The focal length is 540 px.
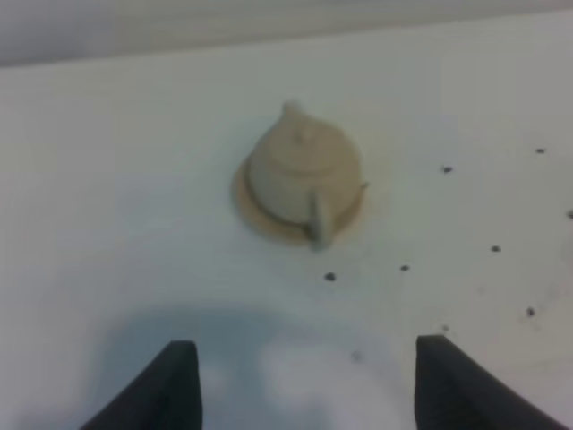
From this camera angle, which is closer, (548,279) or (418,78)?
(548,279)

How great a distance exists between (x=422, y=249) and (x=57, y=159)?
10.81 inches

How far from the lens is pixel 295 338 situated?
331 mm

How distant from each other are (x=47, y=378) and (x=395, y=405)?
0.198 metres

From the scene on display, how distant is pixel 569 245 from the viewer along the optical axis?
37.7 cm

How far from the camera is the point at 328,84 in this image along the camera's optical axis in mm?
482

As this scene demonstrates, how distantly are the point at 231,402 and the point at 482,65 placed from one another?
0.379 m

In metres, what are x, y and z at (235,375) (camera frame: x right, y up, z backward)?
(-0.029, -0.095, -0.317)

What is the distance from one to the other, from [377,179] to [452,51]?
0.187 metres

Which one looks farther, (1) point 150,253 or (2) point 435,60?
(2) point 435,60

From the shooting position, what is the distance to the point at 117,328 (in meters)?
0.332

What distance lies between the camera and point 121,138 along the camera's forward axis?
1.410 ft

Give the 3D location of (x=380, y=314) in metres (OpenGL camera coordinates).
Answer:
(0.060, -0.065, -0.342)

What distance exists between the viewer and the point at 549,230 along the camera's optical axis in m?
0.384

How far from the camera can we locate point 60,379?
0.313m

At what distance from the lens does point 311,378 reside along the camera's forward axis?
0.317 meters
